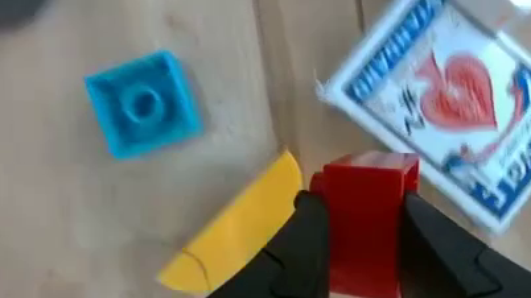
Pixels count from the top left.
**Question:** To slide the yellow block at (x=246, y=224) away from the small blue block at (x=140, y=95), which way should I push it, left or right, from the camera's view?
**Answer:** Right.

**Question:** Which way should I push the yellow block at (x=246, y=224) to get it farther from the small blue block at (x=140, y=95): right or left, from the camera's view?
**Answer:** Right.

